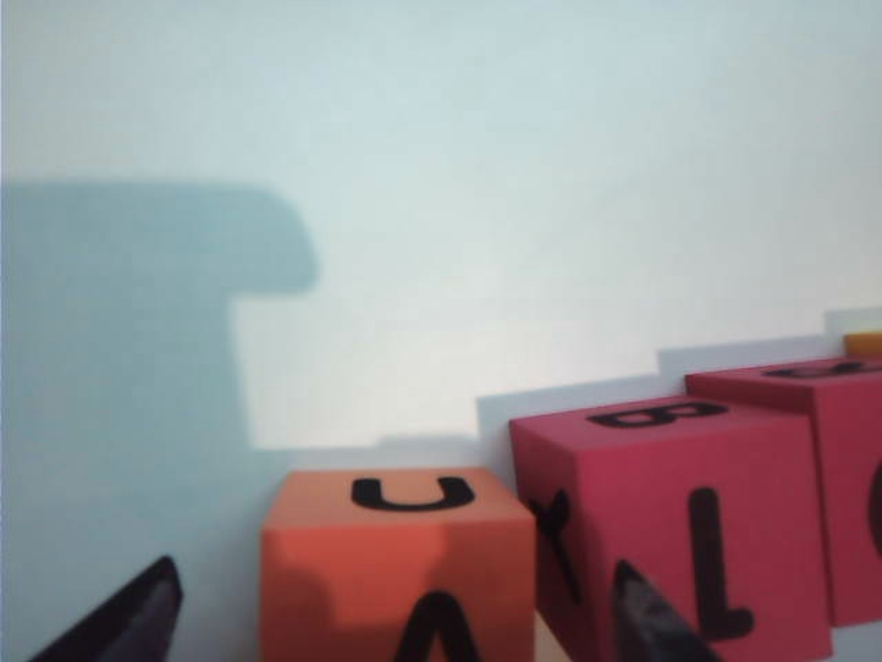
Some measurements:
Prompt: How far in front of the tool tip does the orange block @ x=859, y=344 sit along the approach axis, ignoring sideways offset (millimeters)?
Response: 92

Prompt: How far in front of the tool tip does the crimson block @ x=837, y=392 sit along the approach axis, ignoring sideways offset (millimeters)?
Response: 41

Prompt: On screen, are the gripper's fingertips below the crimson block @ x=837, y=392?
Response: yes

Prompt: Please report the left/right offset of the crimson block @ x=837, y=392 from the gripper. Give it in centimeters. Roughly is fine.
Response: right by 9

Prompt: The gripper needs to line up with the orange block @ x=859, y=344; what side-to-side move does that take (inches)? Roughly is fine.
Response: right by 5

